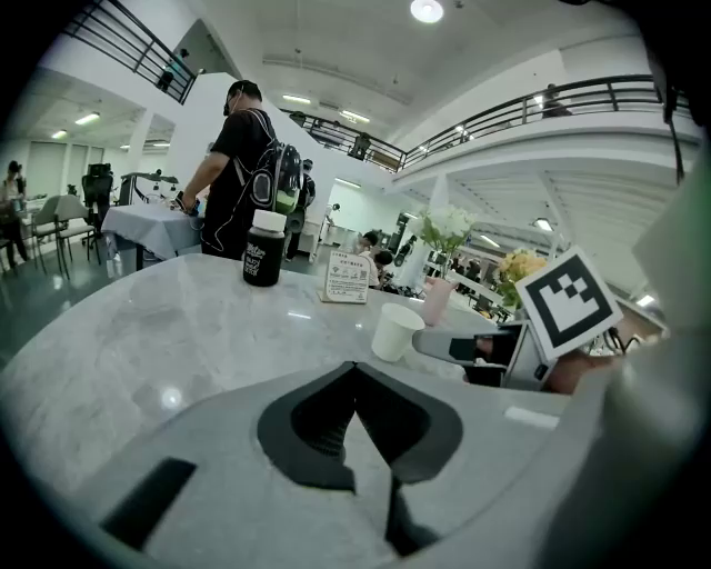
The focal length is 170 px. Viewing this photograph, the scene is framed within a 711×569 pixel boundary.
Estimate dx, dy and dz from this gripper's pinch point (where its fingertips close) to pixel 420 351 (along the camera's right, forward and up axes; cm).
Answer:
(6.1, 5.5, -2.3)

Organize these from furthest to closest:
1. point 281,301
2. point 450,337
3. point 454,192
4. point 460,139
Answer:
1. point 454,192
2. point 460,139
3. point 281,301
4. point 450,337

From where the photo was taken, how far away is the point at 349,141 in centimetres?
386.1

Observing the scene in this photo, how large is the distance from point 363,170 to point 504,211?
3739 millimetres

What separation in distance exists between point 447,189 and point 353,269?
3.217 m

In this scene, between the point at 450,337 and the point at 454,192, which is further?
the point at 454,192

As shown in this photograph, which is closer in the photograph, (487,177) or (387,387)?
(387,387)

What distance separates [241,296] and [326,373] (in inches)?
11.03

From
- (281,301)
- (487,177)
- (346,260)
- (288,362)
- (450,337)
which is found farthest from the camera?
(487,177)

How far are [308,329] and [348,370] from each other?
0.189 metres

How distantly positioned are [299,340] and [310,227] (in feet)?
9.813

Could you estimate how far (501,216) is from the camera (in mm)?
3278

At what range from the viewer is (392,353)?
244mm

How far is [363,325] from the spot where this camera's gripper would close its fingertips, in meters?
0.223

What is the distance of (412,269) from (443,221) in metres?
2.857

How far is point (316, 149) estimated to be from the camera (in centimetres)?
275.0

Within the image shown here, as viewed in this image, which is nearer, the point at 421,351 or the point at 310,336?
the point at 421,351

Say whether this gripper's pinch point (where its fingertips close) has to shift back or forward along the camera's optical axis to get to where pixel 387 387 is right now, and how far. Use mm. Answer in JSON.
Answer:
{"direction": "back", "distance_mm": 40}

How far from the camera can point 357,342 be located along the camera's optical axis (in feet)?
0.888

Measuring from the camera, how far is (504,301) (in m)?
0.390

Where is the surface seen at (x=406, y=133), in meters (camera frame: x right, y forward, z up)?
(1.487, 3.979, 4.396)

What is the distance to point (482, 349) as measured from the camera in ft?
0.398

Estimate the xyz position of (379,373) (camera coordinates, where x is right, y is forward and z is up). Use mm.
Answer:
(13, 85, -52)

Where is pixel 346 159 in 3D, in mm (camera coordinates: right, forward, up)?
(-271, 3840, 3168)

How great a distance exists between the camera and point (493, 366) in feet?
0.374

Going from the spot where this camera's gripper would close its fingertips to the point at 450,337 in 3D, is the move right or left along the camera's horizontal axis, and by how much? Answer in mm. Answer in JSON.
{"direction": "right", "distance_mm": 82}

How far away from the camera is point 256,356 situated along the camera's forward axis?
0.179 meters
